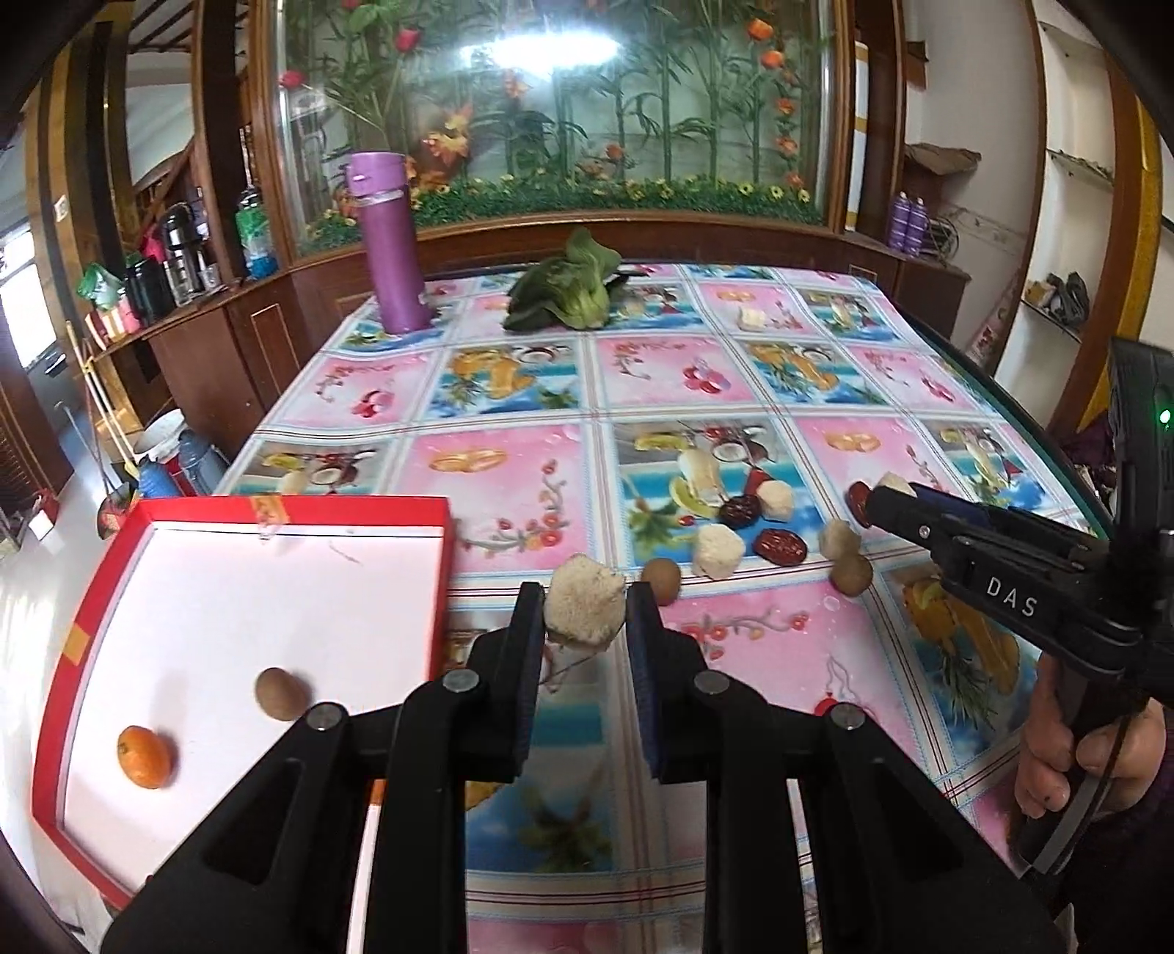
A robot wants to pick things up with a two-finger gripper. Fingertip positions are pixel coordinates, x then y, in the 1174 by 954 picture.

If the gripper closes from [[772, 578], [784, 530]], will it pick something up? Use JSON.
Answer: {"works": true}

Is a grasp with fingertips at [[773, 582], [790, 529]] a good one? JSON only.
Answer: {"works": true}

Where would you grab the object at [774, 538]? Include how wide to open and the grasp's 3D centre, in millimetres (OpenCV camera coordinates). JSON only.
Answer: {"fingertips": [[780, 586], [796, 530]], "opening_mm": 43, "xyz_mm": [112, 40, 224]}

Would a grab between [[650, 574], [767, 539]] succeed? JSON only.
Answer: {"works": false, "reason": "blocked"}

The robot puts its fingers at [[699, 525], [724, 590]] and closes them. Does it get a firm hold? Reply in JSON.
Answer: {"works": true}

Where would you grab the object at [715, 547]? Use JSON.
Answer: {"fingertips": [[672, 544], [759, 570]]}

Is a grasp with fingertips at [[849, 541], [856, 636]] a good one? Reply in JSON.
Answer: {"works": false, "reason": "blocked"}

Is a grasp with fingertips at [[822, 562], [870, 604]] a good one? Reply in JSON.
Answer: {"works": true}

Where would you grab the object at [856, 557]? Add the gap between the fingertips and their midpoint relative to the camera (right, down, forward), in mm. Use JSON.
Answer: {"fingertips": [[803, 578], [889, 583]], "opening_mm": 55, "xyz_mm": [143, 52, 208]}

